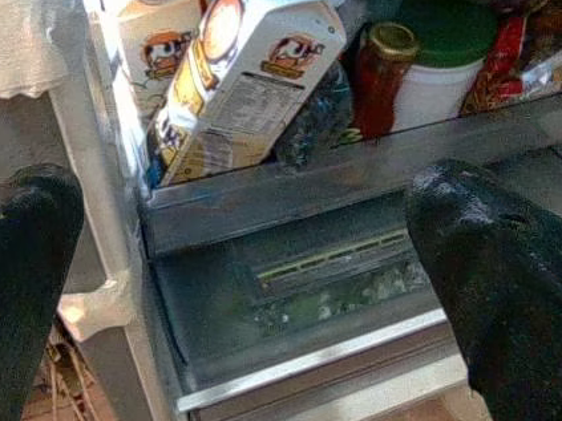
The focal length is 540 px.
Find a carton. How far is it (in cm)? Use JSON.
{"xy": [271, 36], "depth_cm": 33.1}
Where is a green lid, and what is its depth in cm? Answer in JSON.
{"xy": [455, 29], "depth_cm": 42.6}
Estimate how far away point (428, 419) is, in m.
0.76
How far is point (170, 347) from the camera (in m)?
0.45
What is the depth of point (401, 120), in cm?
45.6
